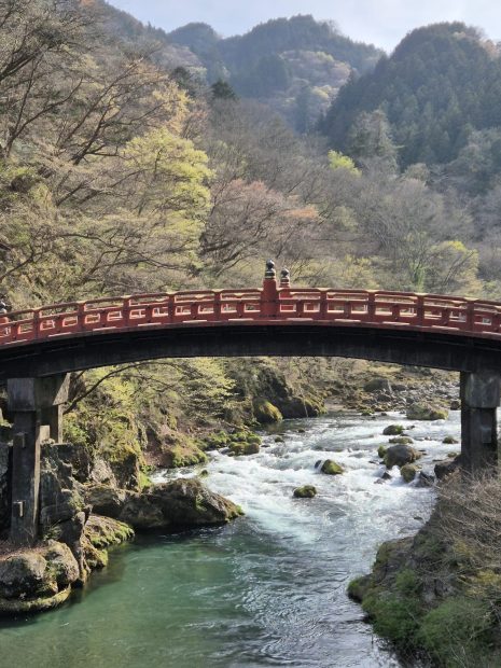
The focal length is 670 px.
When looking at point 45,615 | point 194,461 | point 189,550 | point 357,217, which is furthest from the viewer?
point 357,217

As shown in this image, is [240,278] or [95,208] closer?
[95,208]

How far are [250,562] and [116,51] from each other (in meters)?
29.2

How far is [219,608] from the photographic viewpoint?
60.6 feet

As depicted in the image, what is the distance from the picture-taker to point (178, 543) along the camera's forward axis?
2266 cm

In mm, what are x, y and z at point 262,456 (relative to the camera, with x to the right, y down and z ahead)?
(591, 6097, 33438)

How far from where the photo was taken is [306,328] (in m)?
20.6

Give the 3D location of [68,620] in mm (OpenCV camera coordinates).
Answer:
(-4773, 7498, 17578)

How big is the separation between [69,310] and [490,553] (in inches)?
756

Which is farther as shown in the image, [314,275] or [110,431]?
[314,275]

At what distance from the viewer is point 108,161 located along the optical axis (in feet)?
112

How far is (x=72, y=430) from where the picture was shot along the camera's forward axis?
25484mm

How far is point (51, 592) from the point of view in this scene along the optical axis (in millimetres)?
18297

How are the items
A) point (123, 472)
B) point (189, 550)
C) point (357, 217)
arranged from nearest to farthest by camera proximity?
point (189, 550) < point (123, 472) < point (357, 217)

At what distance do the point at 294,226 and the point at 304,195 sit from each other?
1550 centimetres

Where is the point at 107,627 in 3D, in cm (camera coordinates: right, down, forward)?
(-369, 756, 1727)

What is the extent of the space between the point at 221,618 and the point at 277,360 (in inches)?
1062

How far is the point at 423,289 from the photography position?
58.8 meters

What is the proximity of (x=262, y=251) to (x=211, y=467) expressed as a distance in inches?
611

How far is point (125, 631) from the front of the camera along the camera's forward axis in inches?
673

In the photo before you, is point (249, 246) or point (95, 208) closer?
point (95, 208)

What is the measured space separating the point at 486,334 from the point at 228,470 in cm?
1586

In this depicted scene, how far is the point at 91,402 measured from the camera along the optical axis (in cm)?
2756
